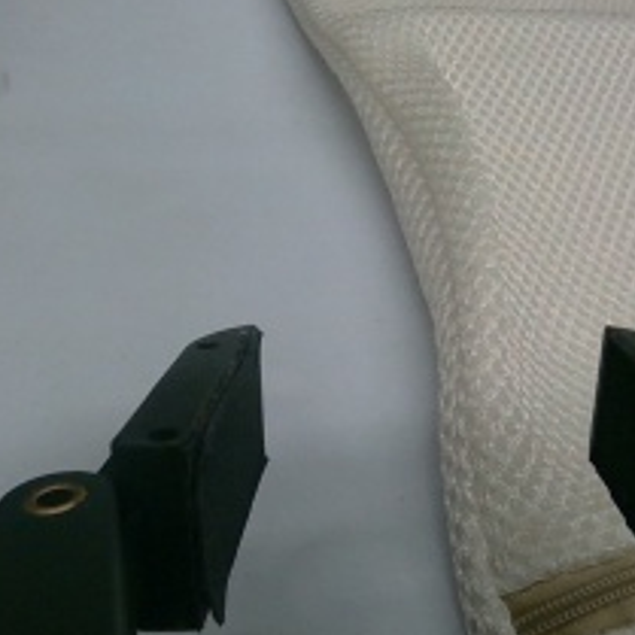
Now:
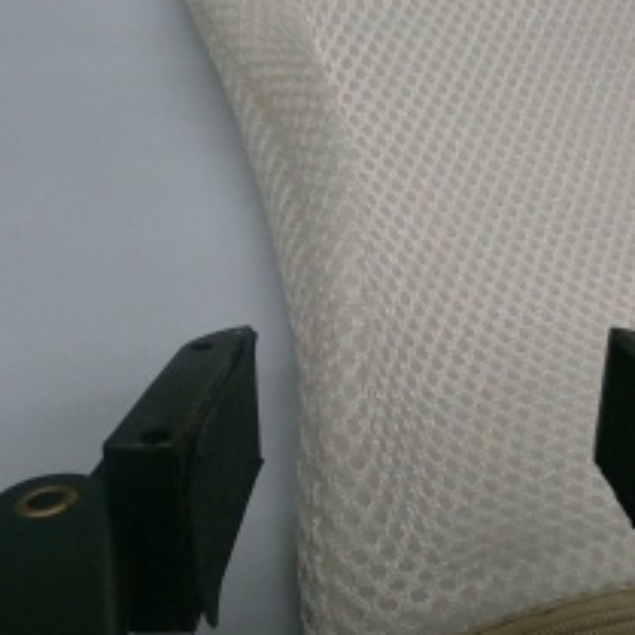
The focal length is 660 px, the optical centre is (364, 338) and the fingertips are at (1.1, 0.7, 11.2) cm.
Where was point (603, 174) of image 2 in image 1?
out of view
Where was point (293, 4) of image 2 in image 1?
[418, 36]
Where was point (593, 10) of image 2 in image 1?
out of view
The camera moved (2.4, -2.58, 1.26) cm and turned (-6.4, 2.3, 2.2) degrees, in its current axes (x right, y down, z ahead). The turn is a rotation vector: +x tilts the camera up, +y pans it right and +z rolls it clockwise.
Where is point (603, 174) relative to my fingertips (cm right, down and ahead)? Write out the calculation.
In image 1: out of view, so can't triangulate
Depth ≈ 19.1 cm
Right of the camera = (x − centre x) × depth / focal length = (603 − 364) × 19.1 / 660 = 6.9 cm
Down from the camera = (y − centre y) × depth / focal length = (174 − 338) × 19.1 / 660 = -4.7 cm
Offset = (right, down, depth) − fingertips = (6.9, -4.7, 19.1) − (1.1, 0.7, 11.2) = (5.8, -5.4, 7.9) cm
Between the fingers? no
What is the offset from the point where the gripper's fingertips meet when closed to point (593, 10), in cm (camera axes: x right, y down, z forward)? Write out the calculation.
In image 1: out of view, so can't triangulate
Depth ≈ 21.7 cm
Right of the camera = (x − centre x) × depth / focal length = (593 − 364) × 21.7 / 660 = 7.5 cm
Down from the camera = (y − centre y) × depth / focal length = (10 − 338) × 21.7 / 660 = -10.8 cm
Offset = (right, down, depth) − fingertips = (7.5, -10.8, 21.7) − (1.1, 0.7, 11.2) = (6.4, -11.5, 10.5) cm
Between the fingers? no
